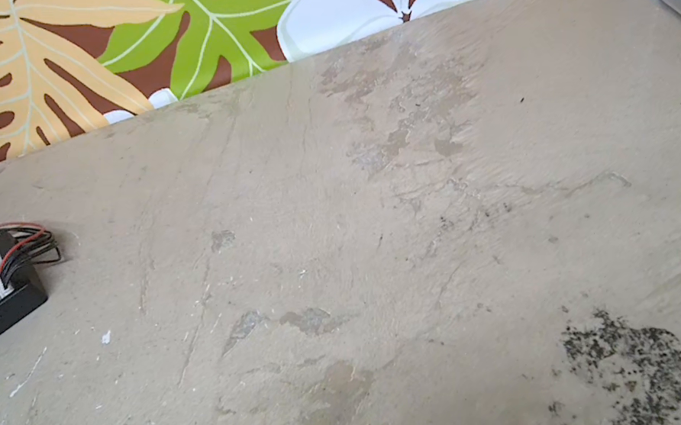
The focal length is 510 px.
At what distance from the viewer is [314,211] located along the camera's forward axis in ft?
1.08

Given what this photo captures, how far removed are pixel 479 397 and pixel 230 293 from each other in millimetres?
152

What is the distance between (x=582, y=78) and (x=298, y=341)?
25.1 cm

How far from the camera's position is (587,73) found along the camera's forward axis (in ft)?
1.16

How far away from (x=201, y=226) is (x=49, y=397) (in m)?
0.13

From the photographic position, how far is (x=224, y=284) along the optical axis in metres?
0.30

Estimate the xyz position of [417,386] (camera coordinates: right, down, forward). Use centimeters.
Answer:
(3.6, 7.6, 23.2)

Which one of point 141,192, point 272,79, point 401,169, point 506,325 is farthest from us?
point 272,79

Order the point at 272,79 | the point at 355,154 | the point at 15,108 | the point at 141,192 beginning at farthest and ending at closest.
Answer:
1. the point at 15,108
2. the point at 272,79
3. the point at 141,192
4. the point at 355,154

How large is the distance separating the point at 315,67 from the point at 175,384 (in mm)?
275

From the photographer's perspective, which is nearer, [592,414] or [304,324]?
[592,414]

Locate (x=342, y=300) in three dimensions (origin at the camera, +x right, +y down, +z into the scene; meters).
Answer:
(0.002, 0.045, 0.276)

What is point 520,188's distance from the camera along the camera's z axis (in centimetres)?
29.9

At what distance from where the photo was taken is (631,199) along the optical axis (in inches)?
10.74

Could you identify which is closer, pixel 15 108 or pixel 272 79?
pixel 272 79

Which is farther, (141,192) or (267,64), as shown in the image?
(267,64)

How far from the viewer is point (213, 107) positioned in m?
0.45

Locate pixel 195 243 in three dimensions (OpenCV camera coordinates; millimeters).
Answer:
(-93, 20, 337)

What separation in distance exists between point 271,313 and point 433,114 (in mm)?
176

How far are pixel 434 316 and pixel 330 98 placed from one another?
210 millimetres

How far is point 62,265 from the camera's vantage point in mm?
356

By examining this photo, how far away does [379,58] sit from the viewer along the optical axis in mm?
432

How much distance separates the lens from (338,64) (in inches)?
17.44
